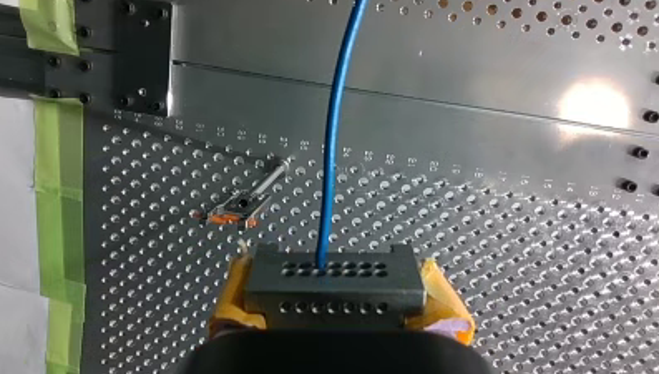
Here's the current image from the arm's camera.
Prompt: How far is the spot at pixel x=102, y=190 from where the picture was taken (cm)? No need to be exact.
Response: The spot at pixel x=102, y=190 sits about 50 cm away.

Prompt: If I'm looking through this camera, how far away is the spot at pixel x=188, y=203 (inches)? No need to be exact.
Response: It's 19 in away.

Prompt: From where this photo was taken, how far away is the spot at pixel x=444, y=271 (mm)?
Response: The camera is 478 mm from the spot at pixel x=444, y=271.

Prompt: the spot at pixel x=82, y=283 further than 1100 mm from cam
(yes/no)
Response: No.

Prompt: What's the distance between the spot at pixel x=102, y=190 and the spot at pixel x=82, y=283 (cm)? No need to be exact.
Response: Just about 11 cm.

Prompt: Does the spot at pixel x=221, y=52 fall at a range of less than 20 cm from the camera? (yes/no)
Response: No.

